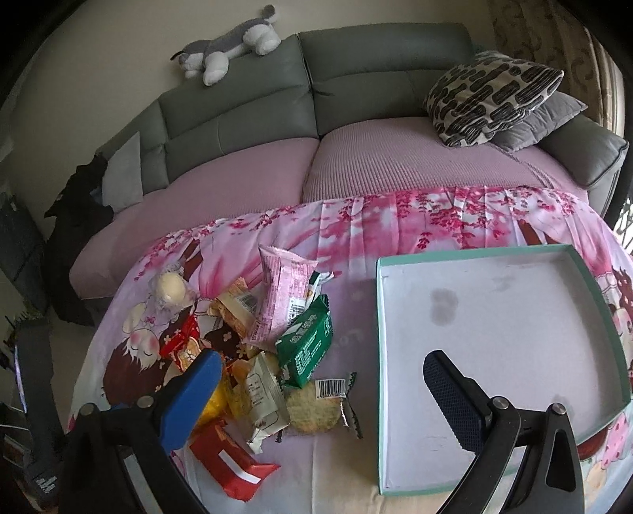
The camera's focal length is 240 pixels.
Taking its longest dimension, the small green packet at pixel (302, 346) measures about 8.3cm.
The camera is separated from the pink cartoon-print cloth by 15.8cm.
